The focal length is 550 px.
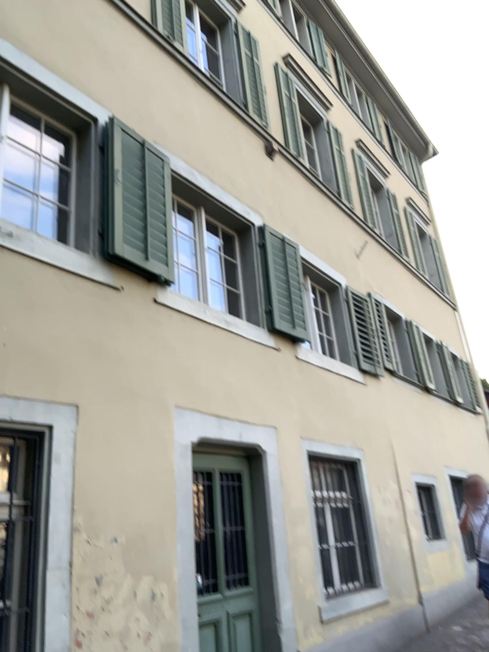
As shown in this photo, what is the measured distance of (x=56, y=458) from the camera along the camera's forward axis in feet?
10.4

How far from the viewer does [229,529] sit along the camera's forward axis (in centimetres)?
454

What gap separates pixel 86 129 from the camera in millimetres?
4484

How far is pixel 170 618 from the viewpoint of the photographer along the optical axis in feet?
11.5

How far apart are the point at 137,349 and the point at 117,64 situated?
252 cm

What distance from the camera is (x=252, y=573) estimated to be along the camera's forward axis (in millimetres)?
4594

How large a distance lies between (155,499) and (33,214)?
2135 millimetres

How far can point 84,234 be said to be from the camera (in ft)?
13.2

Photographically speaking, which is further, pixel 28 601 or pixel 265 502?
pixel 265 502

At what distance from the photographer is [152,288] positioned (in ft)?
14.0

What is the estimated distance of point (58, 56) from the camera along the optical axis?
428 cm

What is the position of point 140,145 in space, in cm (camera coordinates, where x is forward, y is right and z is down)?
(453, -87, -148)

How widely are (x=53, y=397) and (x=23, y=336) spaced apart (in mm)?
404

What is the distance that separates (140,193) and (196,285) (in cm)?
92

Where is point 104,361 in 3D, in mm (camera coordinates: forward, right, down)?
(3678, -946, 251)

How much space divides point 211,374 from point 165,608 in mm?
1794

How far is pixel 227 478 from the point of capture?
184 inches

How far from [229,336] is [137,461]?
164cm

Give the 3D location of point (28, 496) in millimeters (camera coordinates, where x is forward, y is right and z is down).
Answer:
(3150, -1249, 990)
